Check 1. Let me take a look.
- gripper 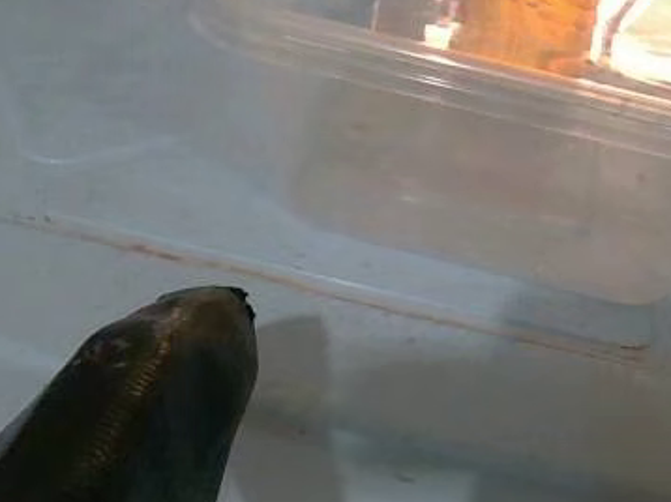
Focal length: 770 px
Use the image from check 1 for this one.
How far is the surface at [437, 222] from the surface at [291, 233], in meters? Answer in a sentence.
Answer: My estimate is 0.030 m.
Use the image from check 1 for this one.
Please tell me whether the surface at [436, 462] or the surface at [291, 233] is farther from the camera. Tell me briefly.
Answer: Probably the surface at [291, 233].
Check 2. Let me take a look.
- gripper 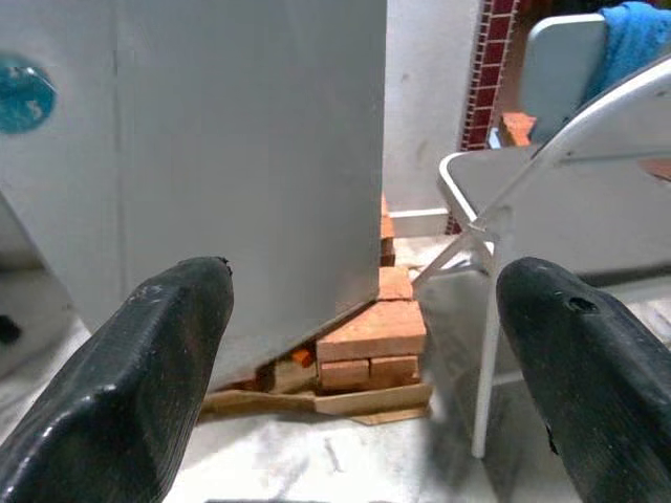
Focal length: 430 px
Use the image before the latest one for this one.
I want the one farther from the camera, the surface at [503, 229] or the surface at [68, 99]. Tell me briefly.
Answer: Looks like the surface at [68, 99].
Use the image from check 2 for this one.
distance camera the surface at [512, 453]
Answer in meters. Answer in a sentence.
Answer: That's 0.804 m.
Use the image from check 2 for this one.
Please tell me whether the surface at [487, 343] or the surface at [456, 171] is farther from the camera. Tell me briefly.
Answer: The surface at [456, 171], by depth.
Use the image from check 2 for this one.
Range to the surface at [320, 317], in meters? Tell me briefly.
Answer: Depth: 0.804 m.
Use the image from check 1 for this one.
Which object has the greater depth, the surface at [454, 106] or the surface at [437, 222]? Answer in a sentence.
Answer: The surface at [437, 222] is more distant.
